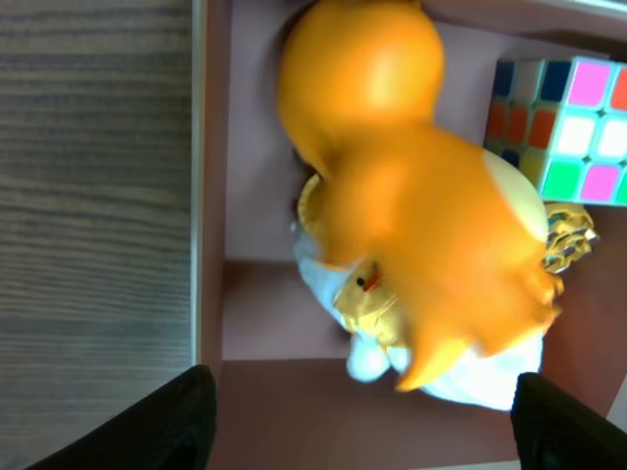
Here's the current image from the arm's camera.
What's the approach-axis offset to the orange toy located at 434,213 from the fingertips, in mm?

approx. 63mm

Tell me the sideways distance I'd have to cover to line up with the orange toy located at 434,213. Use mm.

24mm right

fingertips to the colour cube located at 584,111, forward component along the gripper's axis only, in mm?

approx. 99mm

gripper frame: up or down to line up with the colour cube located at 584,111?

up

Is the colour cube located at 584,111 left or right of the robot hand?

right

